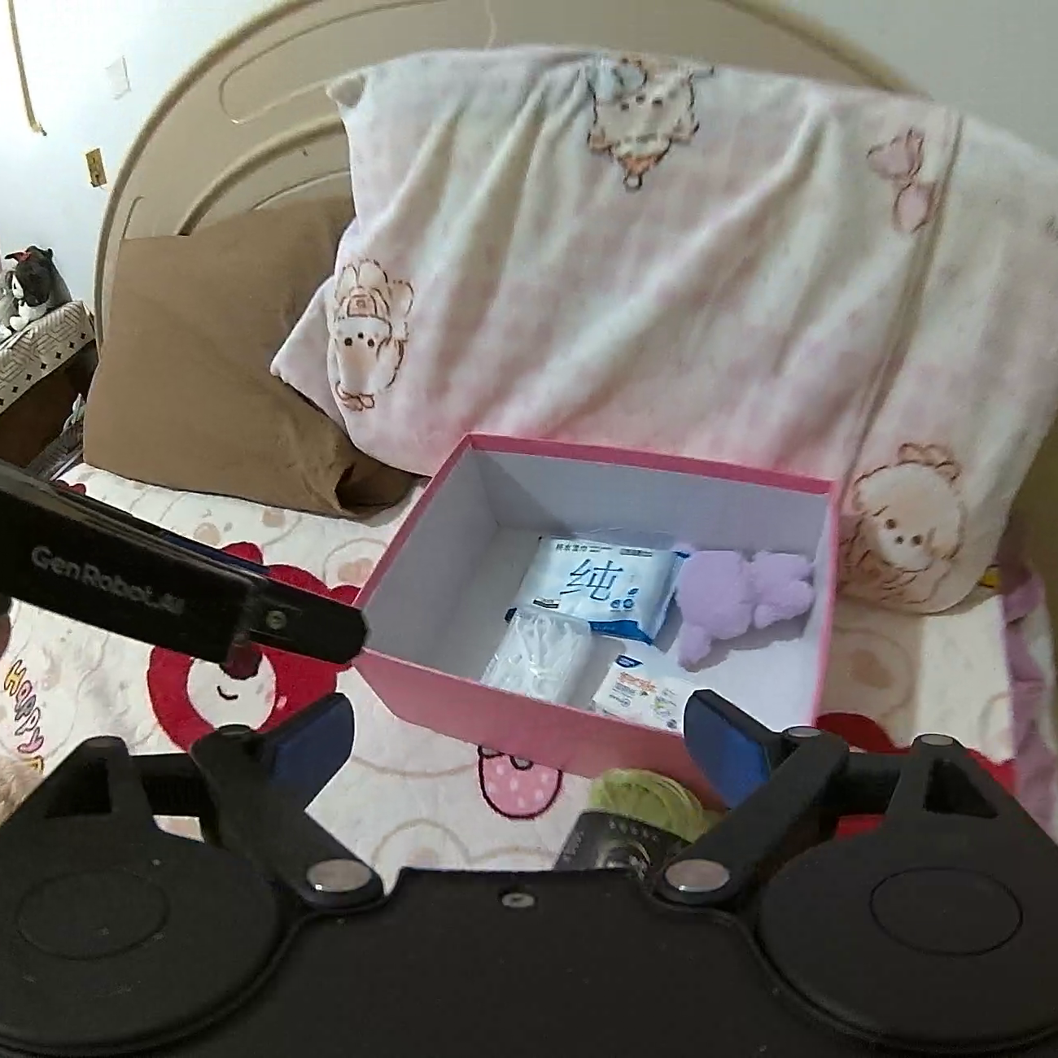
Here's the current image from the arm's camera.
Which is closer to where the photo was taken from, the headboard at column 216, row 105 or the blue wet-wipe pack at column 593, row 587? Answer in a sentence.
Answer: From the camera's viewpoint, the closer of the headboard at column 216, row 105 and the blue wet-wipe pack at column 593, row 587 is the blue wet-wipe pack.
Which one is closer up, the small white tissue pack at column 639, row 692 or the black label at column 606, row 842? Answer in a sentence.
Answer: The small white tissue pack at column 639, row 692 and the black label at column 606, row 842 differ in depth, and the closer of them is the black label.
What depth does the camera see the purple plush toy at column 736, row 598 at? Answer in a sentence.
Answer: From where the picture was taken, the purple plush toy at column 736, row 598 is about 40.7 cm away.
